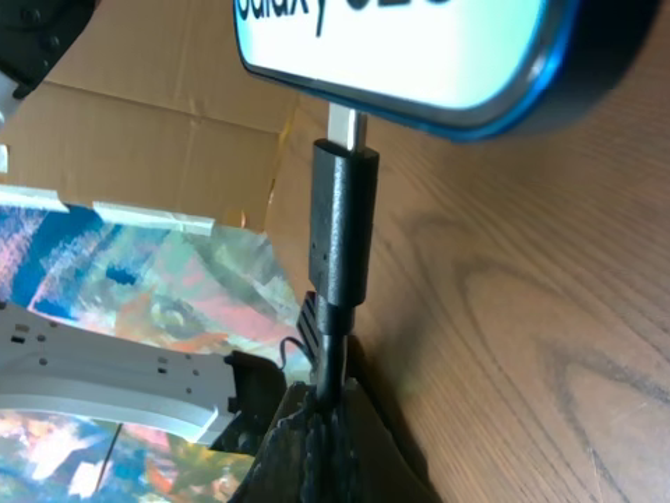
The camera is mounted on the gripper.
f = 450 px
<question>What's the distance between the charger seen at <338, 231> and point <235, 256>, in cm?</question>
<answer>approx 95.1 cm</answer>
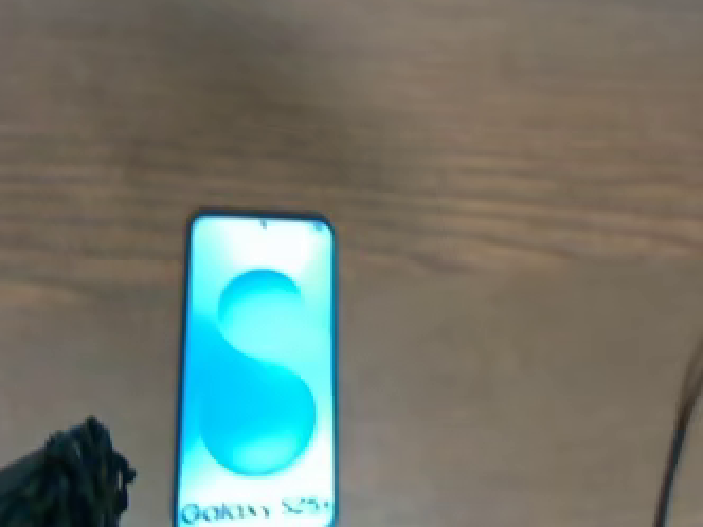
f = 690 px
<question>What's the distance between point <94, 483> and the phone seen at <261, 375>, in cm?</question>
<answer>approx 24.6 cm</answer>
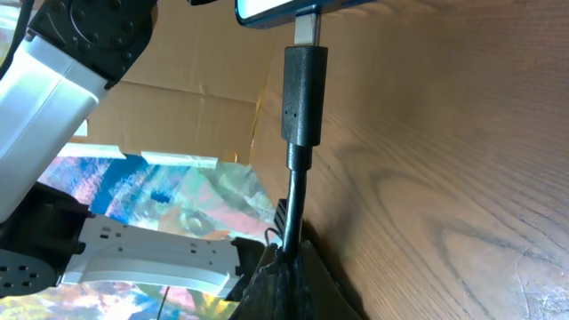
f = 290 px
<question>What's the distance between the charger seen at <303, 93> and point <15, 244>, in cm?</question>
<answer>approx 32.0 cm</answer>
